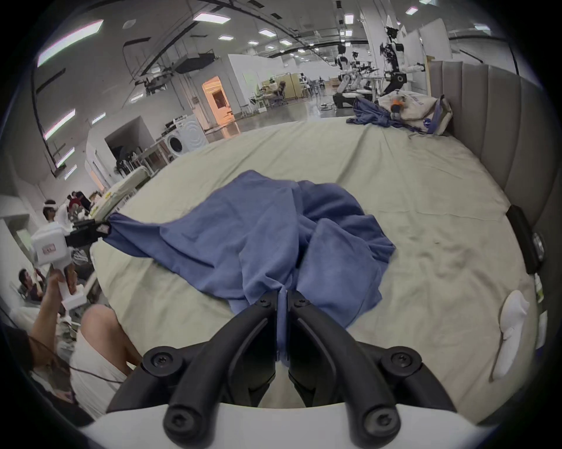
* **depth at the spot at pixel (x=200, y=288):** 23.0 centimetres
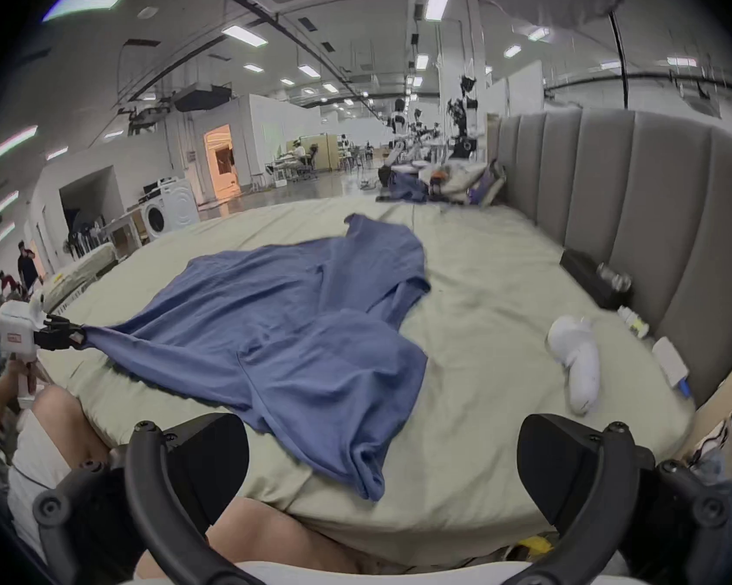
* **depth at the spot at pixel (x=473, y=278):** 37.7 centimetres
